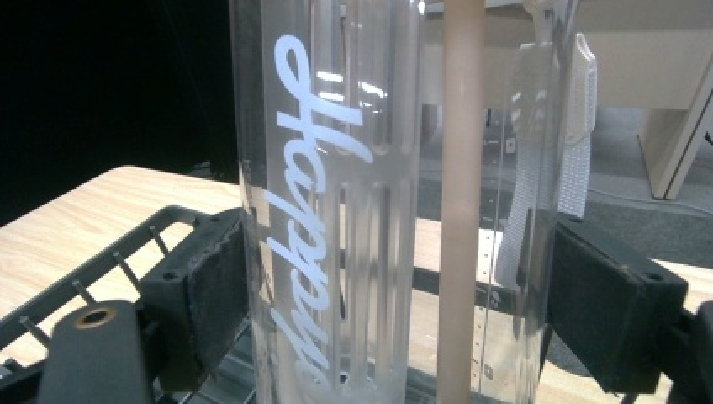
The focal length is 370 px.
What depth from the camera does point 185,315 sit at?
2.58 inches

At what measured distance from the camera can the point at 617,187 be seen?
1409 millimetres

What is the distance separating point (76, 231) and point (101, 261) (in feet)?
0.84

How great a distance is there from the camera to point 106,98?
97.6 centimetres

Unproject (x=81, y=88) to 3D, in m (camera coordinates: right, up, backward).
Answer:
(-0.697, 0.288, -0.921)

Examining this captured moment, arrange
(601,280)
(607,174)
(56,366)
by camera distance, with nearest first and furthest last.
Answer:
(56,366), (601,280), (607,174)

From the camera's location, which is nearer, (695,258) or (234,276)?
(234,276)

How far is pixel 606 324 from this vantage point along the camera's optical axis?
70 millimetres

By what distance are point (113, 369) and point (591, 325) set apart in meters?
0.09

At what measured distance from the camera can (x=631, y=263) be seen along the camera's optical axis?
6.9 centimetres

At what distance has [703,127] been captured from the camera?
1151mm

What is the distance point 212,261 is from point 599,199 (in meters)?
1.60

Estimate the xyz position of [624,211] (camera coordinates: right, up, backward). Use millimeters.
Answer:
(961, -35, -1297)

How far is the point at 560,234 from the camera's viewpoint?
0.265 ft

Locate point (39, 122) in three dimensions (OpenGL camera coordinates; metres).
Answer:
(-0.746, 0.188, -0.856)

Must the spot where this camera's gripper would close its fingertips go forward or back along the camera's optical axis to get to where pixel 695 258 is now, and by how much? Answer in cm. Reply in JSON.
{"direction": "forward", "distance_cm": 97.7}

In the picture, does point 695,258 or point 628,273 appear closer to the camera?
point 628,273

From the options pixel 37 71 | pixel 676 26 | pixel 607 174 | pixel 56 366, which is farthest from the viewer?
pixel 607 174

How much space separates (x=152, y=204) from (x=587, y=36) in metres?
1.35

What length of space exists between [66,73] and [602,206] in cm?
171.0

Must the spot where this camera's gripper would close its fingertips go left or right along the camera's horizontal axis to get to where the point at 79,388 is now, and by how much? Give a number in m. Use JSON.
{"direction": "left", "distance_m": 0.045}

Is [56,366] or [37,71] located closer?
[56,366]

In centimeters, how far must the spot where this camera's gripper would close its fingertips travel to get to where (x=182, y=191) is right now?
37.7

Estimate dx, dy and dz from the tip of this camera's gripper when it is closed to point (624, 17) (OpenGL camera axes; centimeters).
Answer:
(81.1, 56.7, -99.4)

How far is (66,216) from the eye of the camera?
0.41 meters

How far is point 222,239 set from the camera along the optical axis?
78 millimetres

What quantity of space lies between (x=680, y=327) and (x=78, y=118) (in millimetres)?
1176
